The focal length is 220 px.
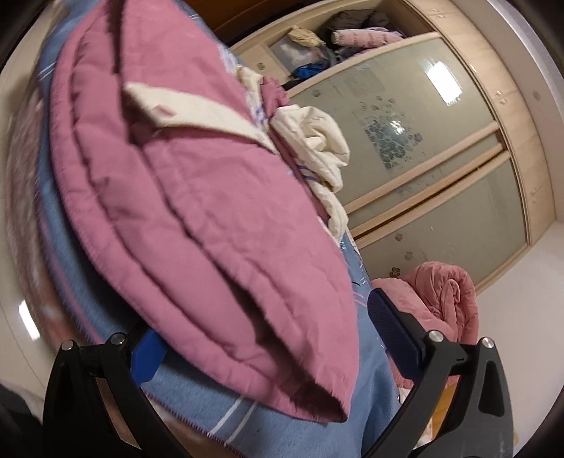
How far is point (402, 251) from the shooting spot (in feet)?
3.894

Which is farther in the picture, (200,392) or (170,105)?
(170,105)

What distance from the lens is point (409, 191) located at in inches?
44.33

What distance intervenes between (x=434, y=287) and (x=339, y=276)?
79.0 cm

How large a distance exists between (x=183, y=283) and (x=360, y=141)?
1.263m

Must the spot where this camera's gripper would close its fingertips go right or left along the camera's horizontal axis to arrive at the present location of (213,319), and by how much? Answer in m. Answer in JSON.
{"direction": "left", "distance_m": 0.036}

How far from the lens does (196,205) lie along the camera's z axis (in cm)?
12.0

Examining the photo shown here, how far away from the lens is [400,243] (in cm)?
118.1

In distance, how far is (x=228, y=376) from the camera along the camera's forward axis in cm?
10.2

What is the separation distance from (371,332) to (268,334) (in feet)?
0.976

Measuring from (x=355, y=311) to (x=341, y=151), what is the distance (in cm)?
40.1

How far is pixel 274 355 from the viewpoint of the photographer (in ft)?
0.409

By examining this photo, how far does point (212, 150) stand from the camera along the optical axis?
147 millimetres

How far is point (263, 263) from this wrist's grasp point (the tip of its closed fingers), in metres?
0.020

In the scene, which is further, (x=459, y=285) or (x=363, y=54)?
(x=363, y=54)

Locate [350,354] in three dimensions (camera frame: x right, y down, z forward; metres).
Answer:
(0.067, 0.116, 0.171)

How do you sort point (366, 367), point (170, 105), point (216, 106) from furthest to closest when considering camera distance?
point (366, 367), point (216, 106), point (170, 105)

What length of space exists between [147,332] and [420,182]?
1.409 meters

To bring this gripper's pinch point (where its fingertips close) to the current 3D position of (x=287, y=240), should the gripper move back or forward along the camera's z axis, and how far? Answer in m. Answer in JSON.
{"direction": "forward", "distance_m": 0.045}

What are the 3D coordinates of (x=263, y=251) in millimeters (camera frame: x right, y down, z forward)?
(-10, 14, 141)

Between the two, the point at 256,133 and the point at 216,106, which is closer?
the point at 216,106

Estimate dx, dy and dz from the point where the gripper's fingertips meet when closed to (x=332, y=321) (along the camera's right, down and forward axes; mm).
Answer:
(45, 42, 42)

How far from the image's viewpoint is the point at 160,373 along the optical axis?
0.278ft

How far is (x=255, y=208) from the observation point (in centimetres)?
15.9

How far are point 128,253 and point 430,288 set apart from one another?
3.361ft

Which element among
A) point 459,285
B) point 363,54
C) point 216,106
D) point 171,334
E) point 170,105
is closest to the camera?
point 171,334

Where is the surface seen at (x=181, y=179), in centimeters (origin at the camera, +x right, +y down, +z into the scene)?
(-5.8, -3.0, 11.8)
